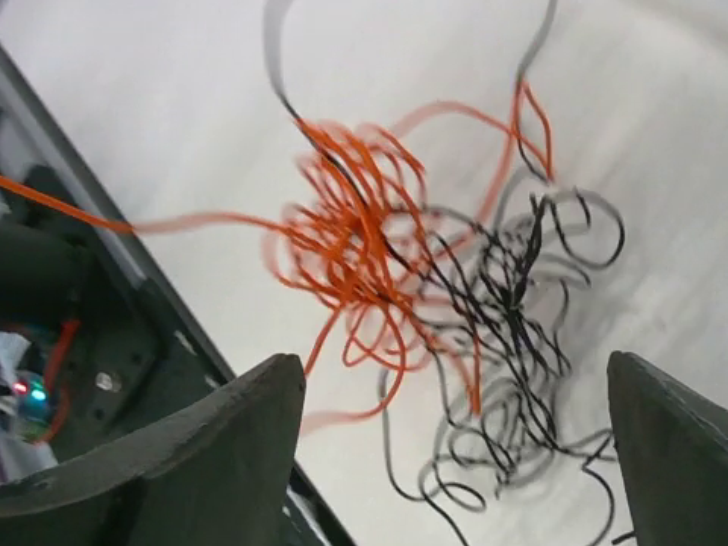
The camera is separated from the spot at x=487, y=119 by 27.9 centimeters.
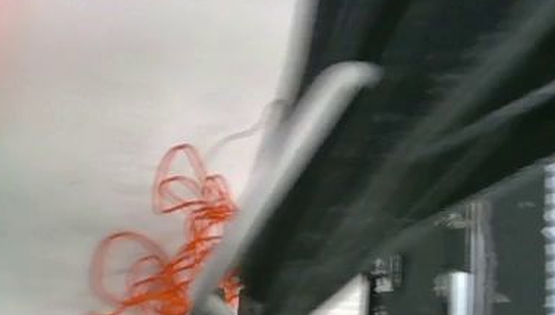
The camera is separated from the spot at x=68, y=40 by 36.3 centimeters.
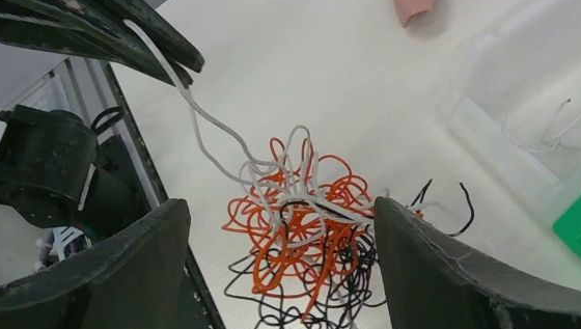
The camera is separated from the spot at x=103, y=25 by 13.1 centimeters.
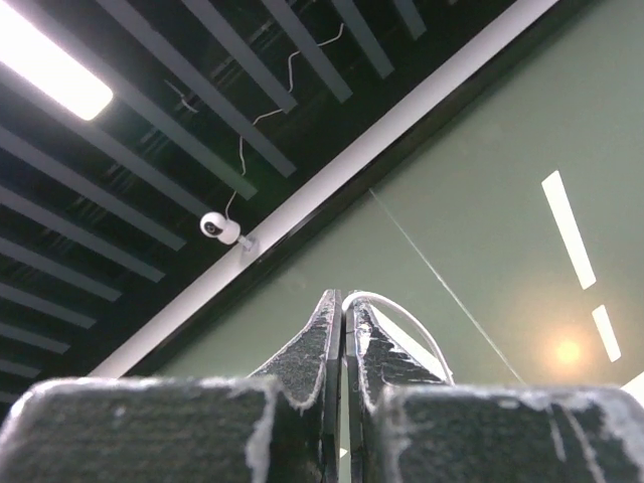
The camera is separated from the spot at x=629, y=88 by 100.1 centimeters.
